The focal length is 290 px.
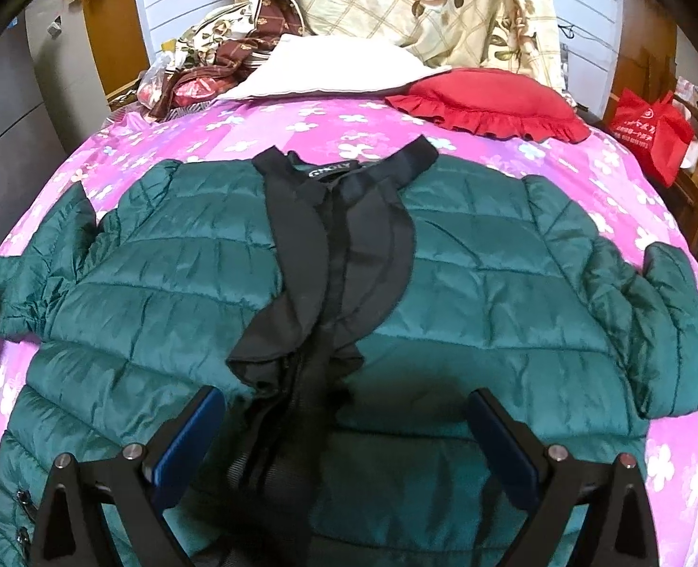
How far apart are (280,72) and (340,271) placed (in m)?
0.509

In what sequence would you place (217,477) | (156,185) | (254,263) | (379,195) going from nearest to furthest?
1. (217,477)
2. (254,263)
3. (379,195)
4. (156,185)

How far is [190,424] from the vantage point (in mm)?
75

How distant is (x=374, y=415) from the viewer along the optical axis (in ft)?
0.368

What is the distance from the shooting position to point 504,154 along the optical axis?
0.319 m

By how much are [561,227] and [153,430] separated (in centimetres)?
28.9

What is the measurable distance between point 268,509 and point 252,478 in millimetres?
14

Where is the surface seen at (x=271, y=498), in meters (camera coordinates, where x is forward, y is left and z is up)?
(0.086, 0.029, -0.081)

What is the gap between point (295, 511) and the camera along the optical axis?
3.30 inches

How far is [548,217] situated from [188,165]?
33.4 centimetres

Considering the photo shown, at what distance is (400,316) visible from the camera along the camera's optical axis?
0.147 meters

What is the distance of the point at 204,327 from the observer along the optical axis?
14.1 cm

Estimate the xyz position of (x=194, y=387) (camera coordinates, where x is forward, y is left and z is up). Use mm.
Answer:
(120, 75, -49)

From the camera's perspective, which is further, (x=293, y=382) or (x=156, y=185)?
(x=156, y=185)

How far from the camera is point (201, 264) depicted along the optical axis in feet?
0.559

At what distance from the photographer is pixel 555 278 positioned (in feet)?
0.502

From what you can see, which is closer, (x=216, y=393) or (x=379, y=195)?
(x=216, y=393)

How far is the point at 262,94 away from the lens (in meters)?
0.440

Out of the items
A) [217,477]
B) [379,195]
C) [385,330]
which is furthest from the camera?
[379,195]

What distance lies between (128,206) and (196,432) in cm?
25.6

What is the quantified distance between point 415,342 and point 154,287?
0.162 m

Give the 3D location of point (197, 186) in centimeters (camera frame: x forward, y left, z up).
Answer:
(22.8, 13.6, 9.0)

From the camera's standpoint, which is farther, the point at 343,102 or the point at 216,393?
the point at 343,102
